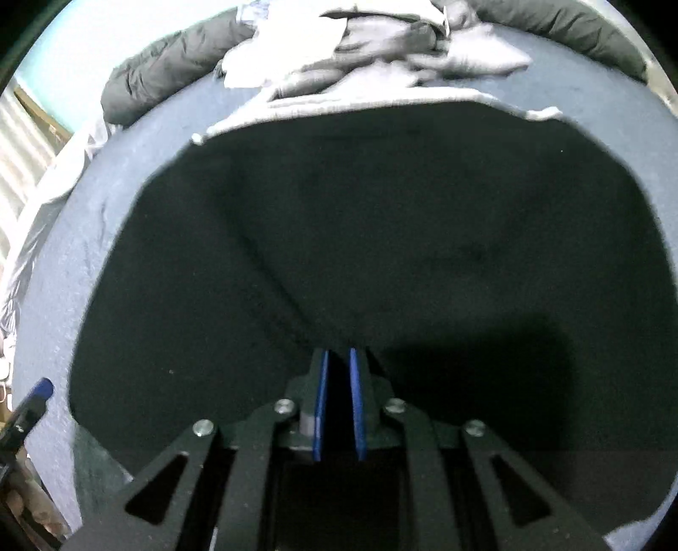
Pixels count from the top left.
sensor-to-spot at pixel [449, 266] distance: 10.0 centimetres
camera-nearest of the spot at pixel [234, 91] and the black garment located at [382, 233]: the black garment located at [382, 233]
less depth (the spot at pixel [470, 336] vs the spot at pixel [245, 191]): the spot at pixel [470, 336]
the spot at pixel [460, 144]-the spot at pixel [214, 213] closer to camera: the spot at pixel [460, 144]
